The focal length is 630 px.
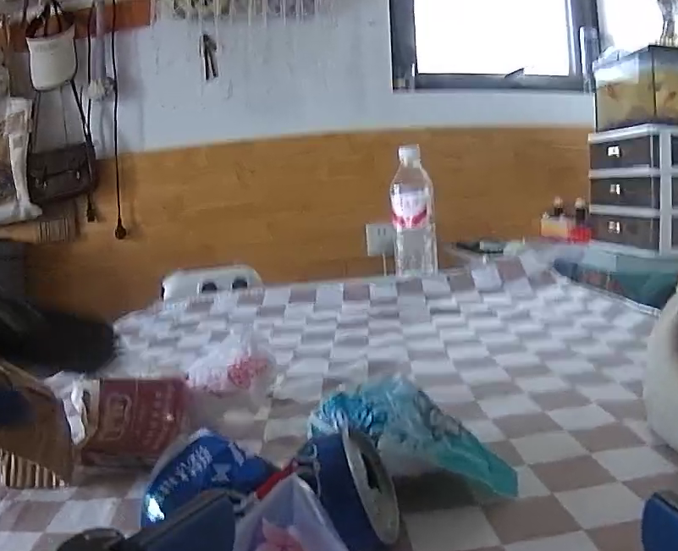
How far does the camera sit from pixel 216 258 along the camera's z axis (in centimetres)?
174.5

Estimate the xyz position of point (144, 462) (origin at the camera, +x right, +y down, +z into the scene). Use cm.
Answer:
(-12.3, 11.1, 36.3)

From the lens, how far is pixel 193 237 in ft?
5.70

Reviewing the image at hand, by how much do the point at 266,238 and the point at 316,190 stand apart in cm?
19.1

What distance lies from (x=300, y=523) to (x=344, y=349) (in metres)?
0.46

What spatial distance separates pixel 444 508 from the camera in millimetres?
288

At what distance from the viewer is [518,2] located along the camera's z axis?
5.960 feet

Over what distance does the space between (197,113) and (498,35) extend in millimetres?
930

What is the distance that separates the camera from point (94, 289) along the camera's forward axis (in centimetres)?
172.6

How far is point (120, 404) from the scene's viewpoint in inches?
15.11

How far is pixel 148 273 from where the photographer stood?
1.74 m

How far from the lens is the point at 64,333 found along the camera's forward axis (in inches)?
6.47

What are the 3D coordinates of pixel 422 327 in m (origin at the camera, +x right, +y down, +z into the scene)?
(0.094, 0.059, 0.703)

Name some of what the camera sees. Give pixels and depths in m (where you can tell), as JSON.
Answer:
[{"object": "checkered tablecloth", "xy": [515, 348], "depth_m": 0.578}, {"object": "teal wrapper", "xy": [421, 424], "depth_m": 0.297}, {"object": "white plastic bag", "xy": [231, 365], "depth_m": 0.383}, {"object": "red packet", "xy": [138, 420], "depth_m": 0.374}, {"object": "water bottle", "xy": [413, 212]}]

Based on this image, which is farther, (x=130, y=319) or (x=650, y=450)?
(x=130, y=319)

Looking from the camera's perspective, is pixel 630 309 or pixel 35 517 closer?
pixel 35 517

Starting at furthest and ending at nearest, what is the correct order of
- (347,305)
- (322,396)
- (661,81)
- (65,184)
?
1. (65,184)
2. (661,81)
3. (347,305)
4. (322,396)

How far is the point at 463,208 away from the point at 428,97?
0.34m
